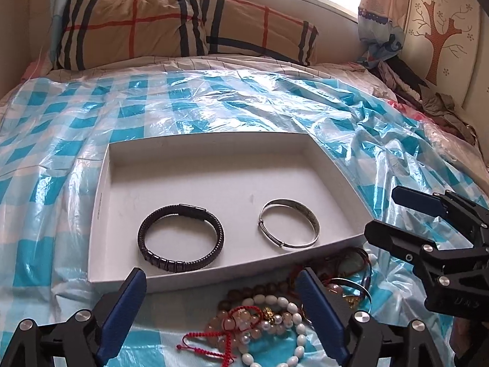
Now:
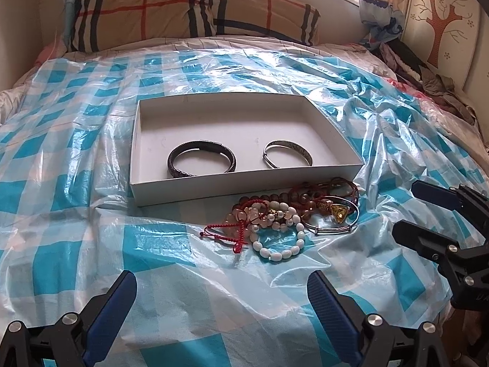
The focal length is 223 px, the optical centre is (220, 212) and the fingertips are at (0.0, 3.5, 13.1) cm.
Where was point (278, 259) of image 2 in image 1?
out of view
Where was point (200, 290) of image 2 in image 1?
out of view
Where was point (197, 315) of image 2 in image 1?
out of view
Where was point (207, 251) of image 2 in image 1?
out of view
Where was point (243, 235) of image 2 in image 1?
[230, 348]
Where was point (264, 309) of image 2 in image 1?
out of view
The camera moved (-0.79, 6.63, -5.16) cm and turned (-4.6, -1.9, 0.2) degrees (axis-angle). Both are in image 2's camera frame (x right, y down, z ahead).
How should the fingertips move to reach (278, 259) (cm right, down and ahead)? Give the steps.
Same point in image 1: out of view, so can't triangulate
Estimated depth ≈ 18.2 cm
Right of the camera ≈ 5.0 cm
Down from the camera ≈ 4.0 cm
From the fingertips = (right, down, depth) - fingertips = (5.0, 4.0, 18.2) - (0.0, 3.5, 13.1) = (5.0, 0.5, 5.1) cm
If I closed now, would that point be between the fingertips? no
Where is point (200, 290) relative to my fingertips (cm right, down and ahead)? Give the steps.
Same point in image 1: out of view, so can't triangulate
Estimated depth ≈ 14.3 cm
Right of the camera ≈ -1.4 cm
Down from the camera ≈ 5.3 cm
From the fingertips = (right, down, depth) - fingertips = (-1.4, 5.3, 14.3) - (0.0, 3.5, 13.1) = (-1.4, 1.8, 1.2) cm
If I closed now, would that point be between the fingertips? no
